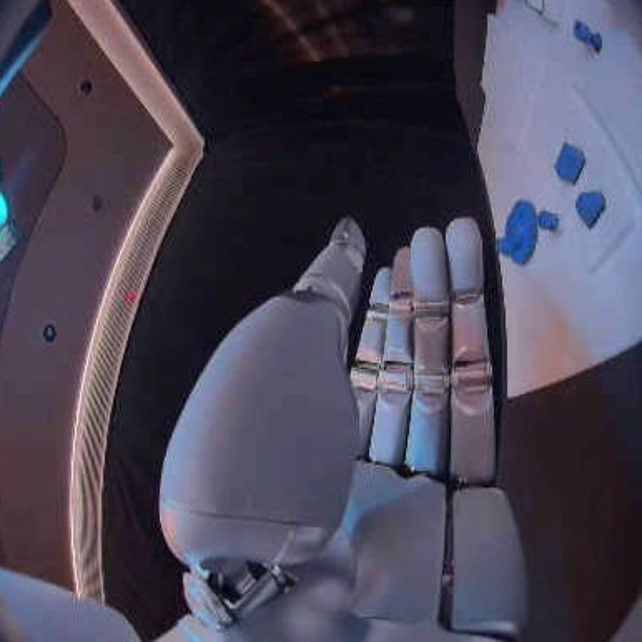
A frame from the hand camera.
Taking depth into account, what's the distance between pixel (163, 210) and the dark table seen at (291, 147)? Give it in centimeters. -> It's about 103.1 cm.
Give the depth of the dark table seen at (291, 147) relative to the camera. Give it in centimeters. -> Maybe 94.1 cm.
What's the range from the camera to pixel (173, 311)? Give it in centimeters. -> About 103.0 cm.
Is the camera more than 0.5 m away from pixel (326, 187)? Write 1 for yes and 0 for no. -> 1
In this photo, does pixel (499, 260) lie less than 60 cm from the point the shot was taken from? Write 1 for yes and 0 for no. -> 1
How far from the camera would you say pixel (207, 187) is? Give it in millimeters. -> Roughly 1201 mm from the viewpoint.
